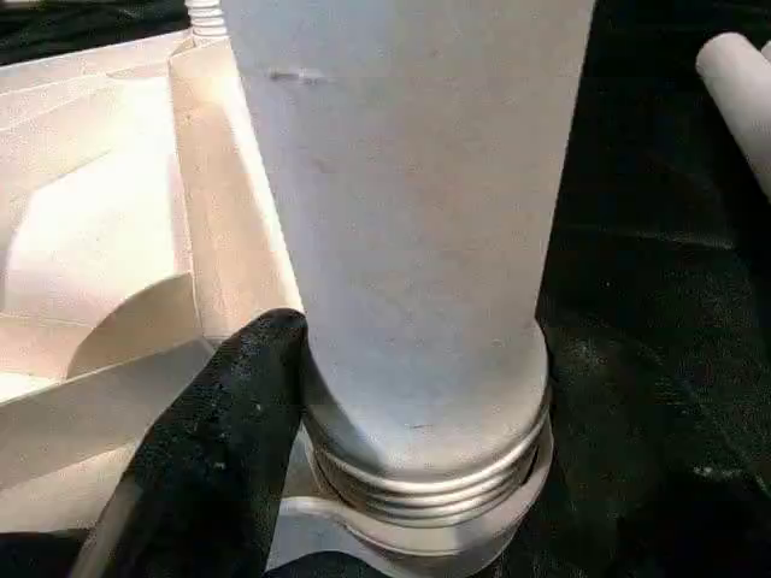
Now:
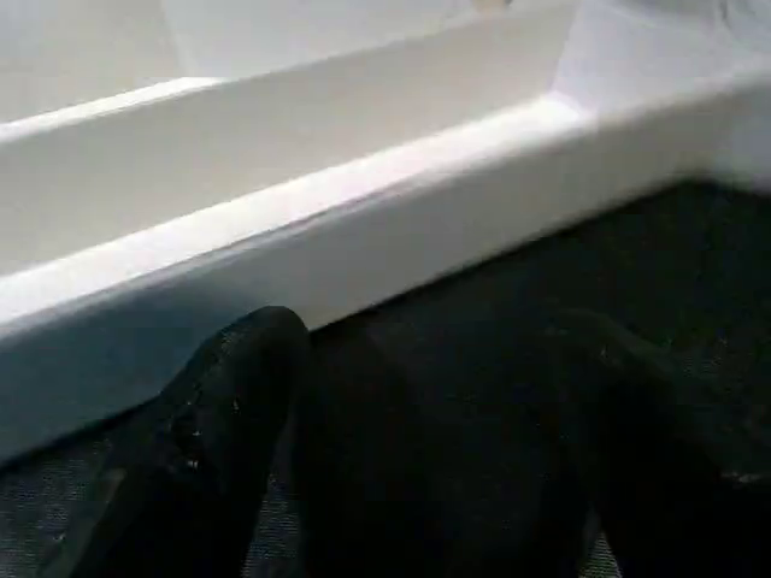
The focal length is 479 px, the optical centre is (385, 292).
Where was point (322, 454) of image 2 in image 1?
out of view
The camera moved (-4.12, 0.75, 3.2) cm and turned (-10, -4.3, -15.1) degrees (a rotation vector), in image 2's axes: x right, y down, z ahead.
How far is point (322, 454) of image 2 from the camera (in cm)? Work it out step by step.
Match in image 1: out of view, so can't triangulate
Depth ≈ 12.5 cm
